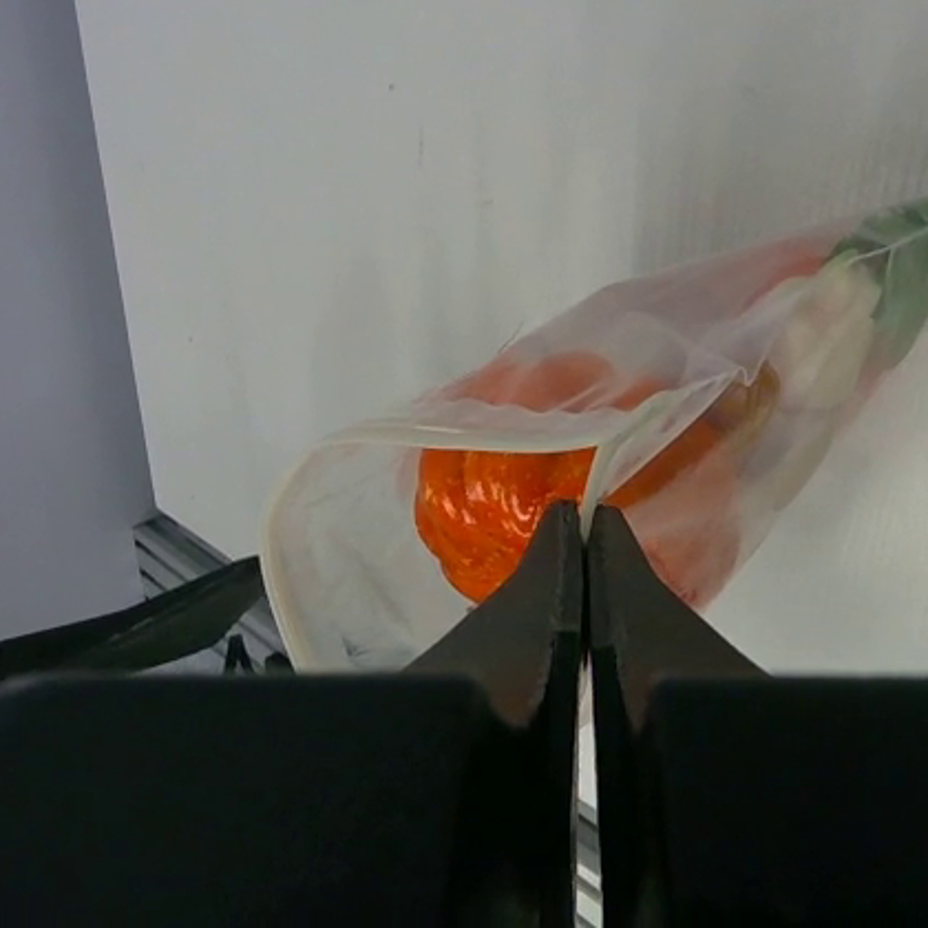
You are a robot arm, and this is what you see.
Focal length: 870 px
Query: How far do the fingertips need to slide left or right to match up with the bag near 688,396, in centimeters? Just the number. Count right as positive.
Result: +2.0
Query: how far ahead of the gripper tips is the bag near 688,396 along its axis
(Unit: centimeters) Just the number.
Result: 3.3
